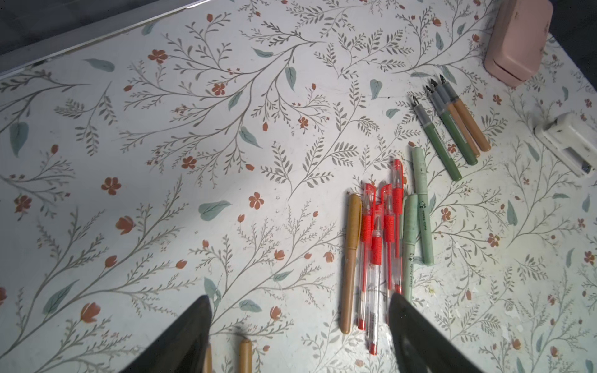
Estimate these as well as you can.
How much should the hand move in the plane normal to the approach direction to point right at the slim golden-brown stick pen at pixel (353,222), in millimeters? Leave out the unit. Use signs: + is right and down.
61, 50
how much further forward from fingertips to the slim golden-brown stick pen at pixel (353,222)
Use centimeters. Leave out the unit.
12.9
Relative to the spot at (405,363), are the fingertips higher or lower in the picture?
higher
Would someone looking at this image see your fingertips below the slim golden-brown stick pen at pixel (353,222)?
yes
